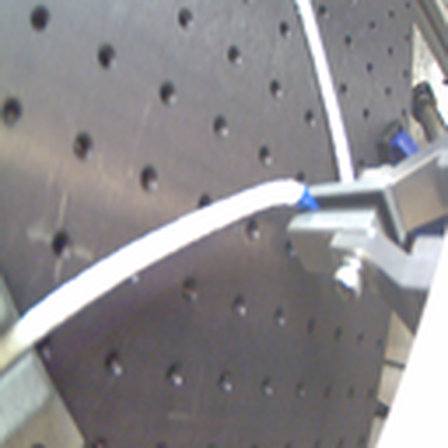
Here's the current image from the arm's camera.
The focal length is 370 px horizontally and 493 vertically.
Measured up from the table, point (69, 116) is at 0.0 cm.
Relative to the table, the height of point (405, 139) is 1.5 cm.
